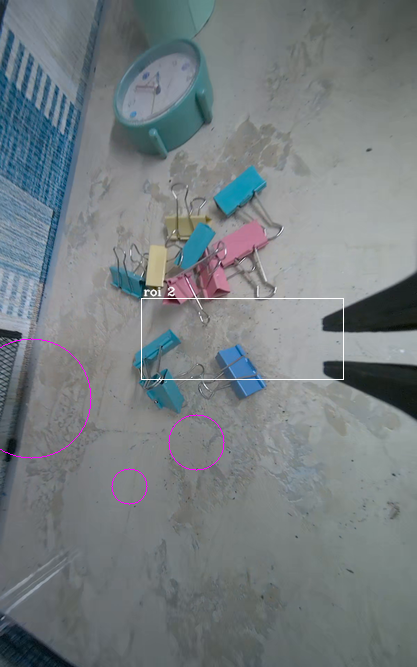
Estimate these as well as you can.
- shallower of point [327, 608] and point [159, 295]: point [327, 608]
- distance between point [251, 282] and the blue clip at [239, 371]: 99 mm
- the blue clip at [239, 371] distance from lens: 231 mm
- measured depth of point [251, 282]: 254 mm
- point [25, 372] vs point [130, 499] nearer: point [130, 499]
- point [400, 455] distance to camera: 190 mm
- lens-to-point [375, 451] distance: 196 mm
